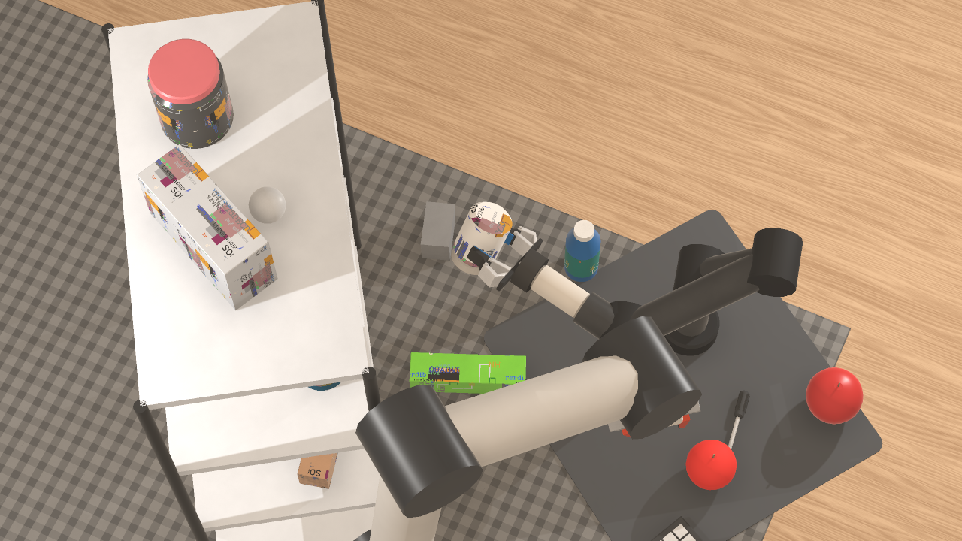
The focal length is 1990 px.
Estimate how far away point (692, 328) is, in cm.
292.7
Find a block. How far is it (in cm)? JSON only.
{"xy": [438, 231], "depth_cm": 301.9}
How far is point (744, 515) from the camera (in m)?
2.872
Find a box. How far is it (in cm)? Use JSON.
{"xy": [466, 371], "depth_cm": 292.6}
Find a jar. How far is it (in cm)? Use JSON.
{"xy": [190, 93], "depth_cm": 224.6}
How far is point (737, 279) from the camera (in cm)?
272.8
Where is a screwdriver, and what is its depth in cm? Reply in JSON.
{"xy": [739, 412], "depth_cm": 292.2}
